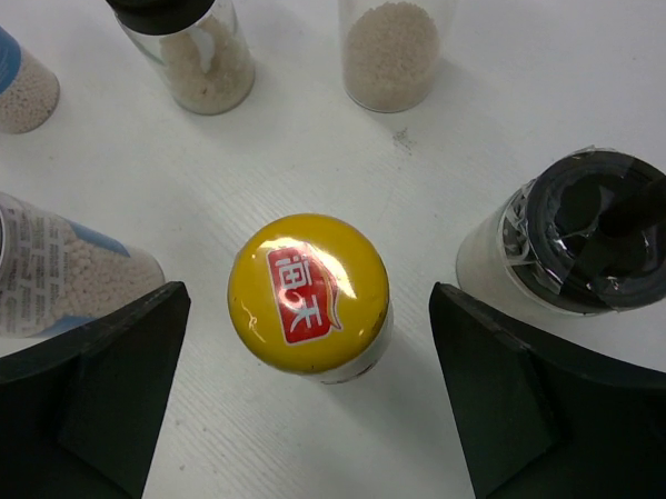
### Estimate the distance between the fingertips and the yellow cap.
6.3 centimetres

